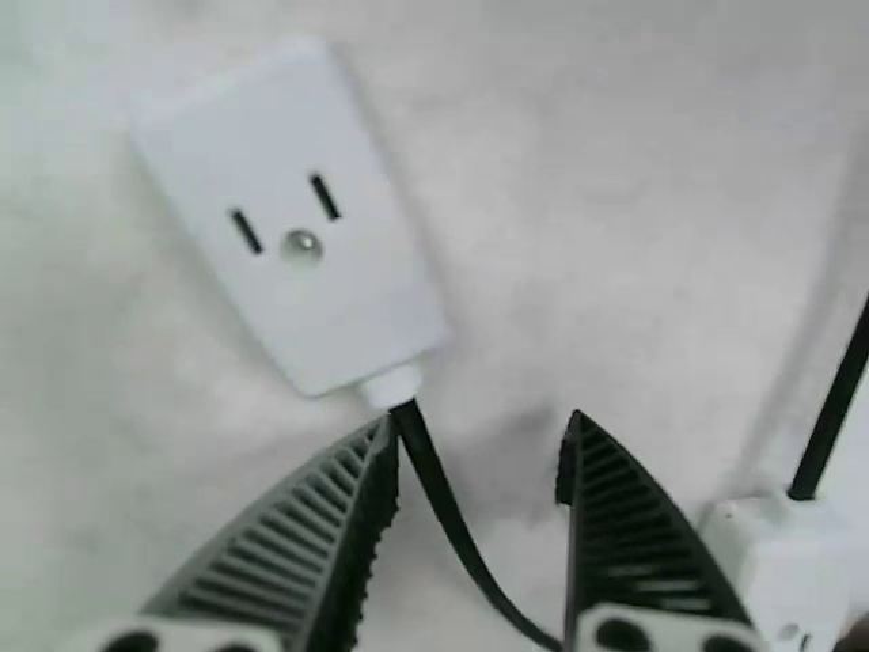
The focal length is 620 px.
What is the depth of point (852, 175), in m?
0.112
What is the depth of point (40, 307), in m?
0.108
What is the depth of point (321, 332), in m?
0.112
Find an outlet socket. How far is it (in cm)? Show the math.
Pixel: (292, 224)
Opposite edges: (226, 77), (362, 379)
Size in the image = √((362 - 226)² + (379 - 77)²) = 331 px
Physical size ≈ 5.6 cm
Distance = focal length × physical size / size in the image = 620 × 5.6 / 331 = 10.5 cm
